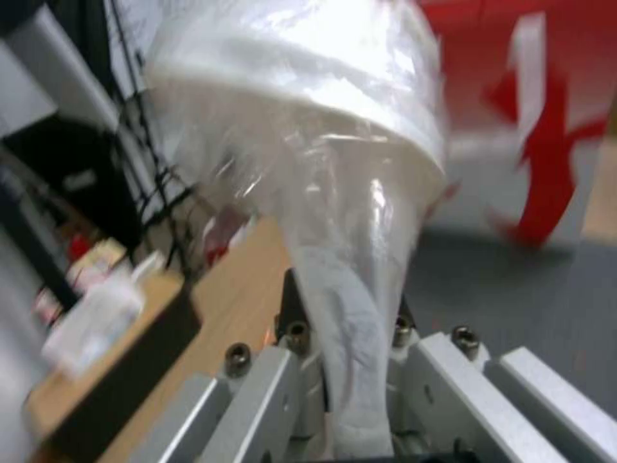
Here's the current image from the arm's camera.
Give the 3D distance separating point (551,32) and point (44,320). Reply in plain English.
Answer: Somewhere around 839 millimetres.
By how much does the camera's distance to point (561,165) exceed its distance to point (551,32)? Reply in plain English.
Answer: Point (561,165) is farther by 64 millimetres.
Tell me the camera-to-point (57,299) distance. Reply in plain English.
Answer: That's 569 millimetres.
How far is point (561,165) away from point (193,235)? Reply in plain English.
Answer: Close to 2066 millimetres.
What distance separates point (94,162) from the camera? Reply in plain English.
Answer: The depth is 1977 millimetres.
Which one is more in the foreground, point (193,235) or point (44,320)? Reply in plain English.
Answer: Pretty sure it's point (44,320).
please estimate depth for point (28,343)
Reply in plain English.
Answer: Looks like 480 millimetres.
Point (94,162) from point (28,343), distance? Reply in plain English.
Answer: That's roughly 1830 millimetres.
